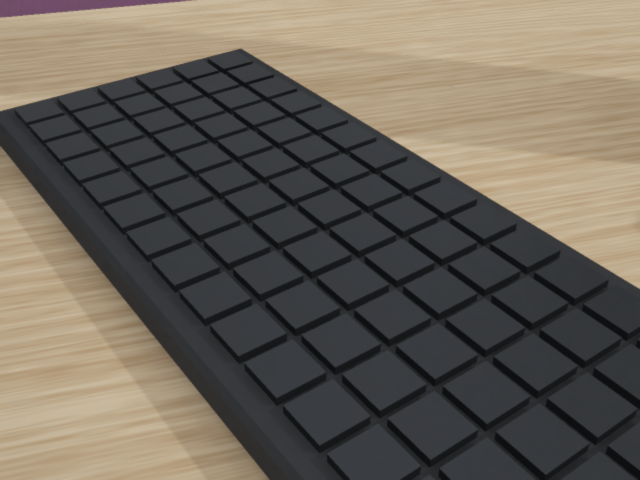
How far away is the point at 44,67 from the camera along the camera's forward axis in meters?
0.416

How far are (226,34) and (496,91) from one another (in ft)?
0.530

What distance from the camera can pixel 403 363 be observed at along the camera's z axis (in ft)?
0.701

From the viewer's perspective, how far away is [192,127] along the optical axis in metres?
0.331

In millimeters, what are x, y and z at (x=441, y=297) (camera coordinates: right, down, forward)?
(37, 17, 237)

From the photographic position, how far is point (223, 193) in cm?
28.5

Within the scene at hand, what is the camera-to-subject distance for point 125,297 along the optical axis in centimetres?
25.6

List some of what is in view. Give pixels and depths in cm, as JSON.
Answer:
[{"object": "keyboard", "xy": [338, 282], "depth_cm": 24.2}]

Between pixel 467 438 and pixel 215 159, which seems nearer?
pixel 467 438

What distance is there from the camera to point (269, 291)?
0.239 m

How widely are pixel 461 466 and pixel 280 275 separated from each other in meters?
0.086

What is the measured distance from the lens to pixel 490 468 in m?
0.185

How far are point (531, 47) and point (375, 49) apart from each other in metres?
0.088

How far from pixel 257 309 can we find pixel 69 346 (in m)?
0.062

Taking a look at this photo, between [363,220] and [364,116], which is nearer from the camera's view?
[363,220]

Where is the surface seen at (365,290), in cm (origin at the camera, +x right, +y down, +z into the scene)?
(1.4, 1.5, 23.9)

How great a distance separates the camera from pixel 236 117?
0.338m

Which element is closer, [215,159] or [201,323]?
[201,323]
